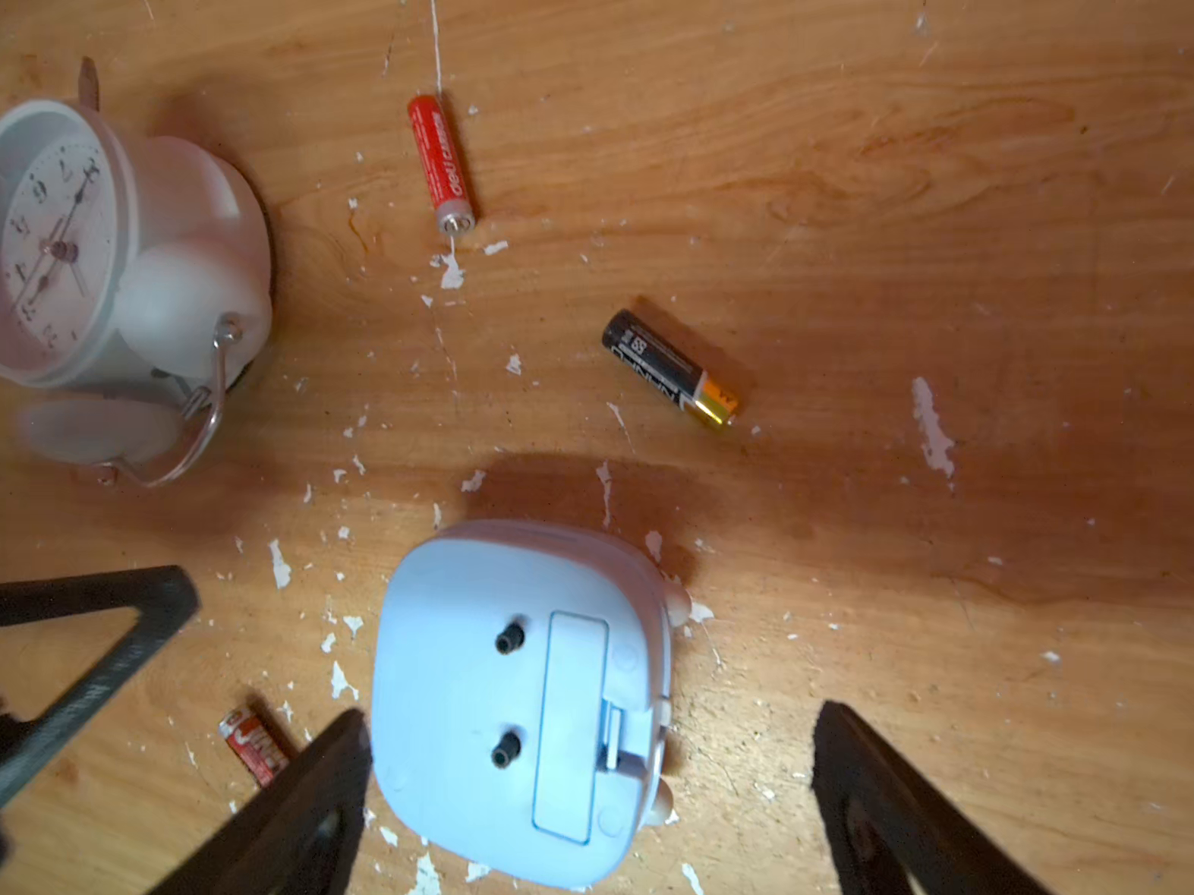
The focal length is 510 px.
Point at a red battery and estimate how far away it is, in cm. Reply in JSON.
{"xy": [441, 165], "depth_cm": 18.8}
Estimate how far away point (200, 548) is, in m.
0.24
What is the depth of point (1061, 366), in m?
0.14
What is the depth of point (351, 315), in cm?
21.4
